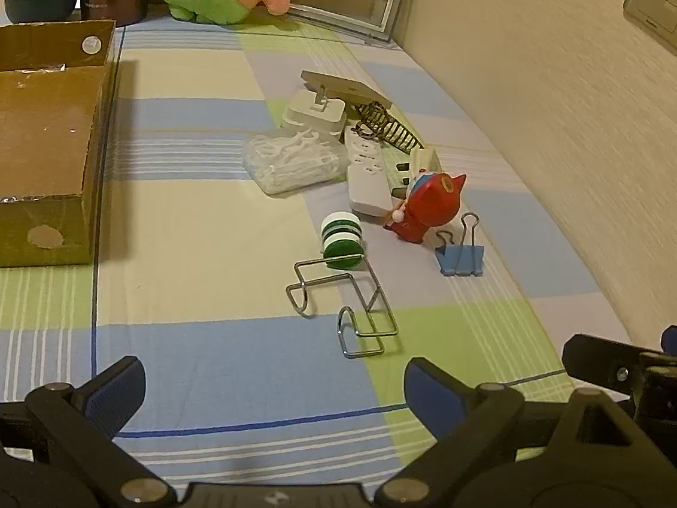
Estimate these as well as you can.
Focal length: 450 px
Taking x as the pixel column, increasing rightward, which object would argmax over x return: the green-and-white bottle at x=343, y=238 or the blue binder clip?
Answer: the blue binder clip
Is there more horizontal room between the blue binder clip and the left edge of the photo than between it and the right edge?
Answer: yes
